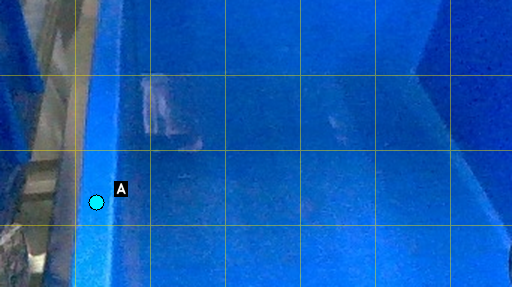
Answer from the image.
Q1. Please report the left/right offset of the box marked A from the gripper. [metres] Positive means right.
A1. -0.066

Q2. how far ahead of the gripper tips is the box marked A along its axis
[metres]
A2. 0.150

